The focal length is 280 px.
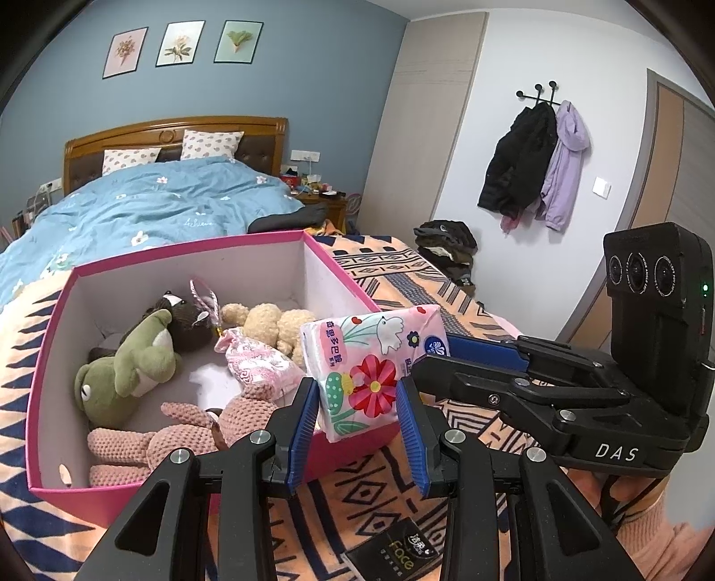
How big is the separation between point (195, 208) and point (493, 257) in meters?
1.545

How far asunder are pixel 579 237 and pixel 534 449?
146.7 centimetres

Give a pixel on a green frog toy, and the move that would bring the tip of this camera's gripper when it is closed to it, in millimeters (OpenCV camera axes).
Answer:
[125, 367], offset (-185, 6, 27)

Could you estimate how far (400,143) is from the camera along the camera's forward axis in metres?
1.864

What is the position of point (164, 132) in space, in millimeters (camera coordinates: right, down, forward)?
(-1303, -1222, 1181)

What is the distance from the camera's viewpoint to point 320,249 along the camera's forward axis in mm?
294

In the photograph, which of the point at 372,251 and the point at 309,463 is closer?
the point at 309,463

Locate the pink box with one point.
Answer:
[63, 501]

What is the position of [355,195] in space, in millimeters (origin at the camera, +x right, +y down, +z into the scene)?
(-31, -1110, 2375)

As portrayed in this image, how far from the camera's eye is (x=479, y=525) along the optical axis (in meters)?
0.044

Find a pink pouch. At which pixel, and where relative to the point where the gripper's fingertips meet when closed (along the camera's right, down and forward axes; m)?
[255,362], offset (-0.092, 0.007, 0.100)

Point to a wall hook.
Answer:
[538,98]

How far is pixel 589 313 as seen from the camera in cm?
103.1

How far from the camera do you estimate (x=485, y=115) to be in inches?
48.56

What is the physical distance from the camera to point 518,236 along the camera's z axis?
4.318 ft

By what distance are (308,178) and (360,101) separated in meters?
0.816

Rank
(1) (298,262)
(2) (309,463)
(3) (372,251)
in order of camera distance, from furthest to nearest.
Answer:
(3) (372,251) > (1) (298,262) > (2) (309,463)

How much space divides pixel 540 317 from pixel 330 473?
1.494 meters

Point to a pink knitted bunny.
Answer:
(179,443)

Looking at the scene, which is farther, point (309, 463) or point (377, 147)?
point (377, 147)

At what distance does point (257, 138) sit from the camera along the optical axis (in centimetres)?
155.4

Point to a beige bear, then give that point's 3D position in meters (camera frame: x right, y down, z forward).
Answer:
(283, 322), at (-0.081, 0.008, 0.286)

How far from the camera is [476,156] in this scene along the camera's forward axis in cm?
139.0
